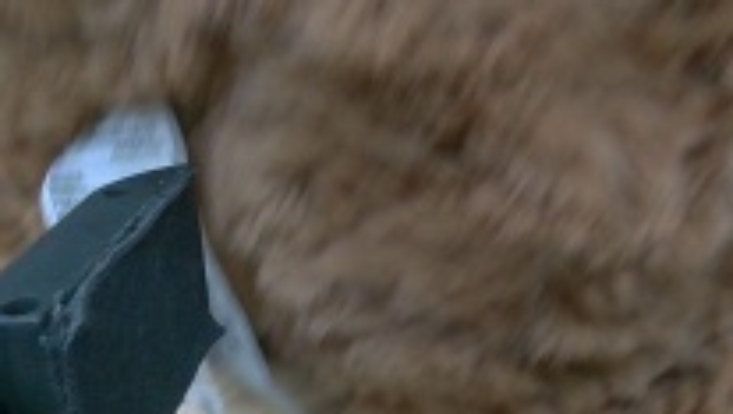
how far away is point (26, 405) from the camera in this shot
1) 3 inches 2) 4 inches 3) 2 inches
1)
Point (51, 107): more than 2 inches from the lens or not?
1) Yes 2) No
1)
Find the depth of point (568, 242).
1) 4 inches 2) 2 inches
1)
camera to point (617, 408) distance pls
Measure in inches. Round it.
5 inches
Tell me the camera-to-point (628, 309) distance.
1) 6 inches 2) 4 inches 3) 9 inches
2)
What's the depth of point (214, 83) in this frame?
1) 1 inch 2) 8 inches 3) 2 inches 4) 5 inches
4)
